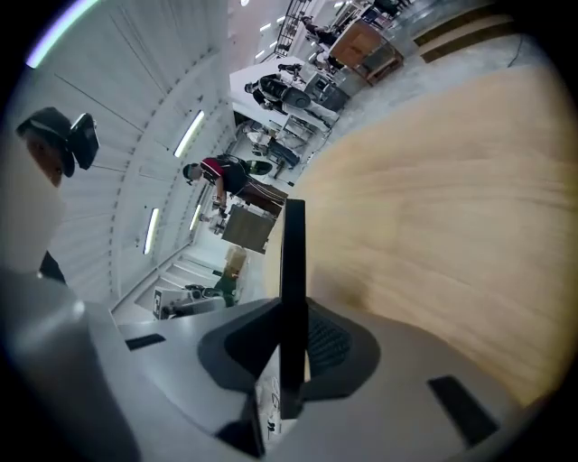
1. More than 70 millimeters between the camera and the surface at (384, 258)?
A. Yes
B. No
A
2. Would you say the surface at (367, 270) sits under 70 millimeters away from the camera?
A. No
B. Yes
A
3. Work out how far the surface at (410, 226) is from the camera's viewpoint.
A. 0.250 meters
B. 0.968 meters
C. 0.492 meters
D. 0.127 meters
D
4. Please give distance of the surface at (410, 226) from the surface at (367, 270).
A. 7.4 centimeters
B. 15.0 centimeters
A
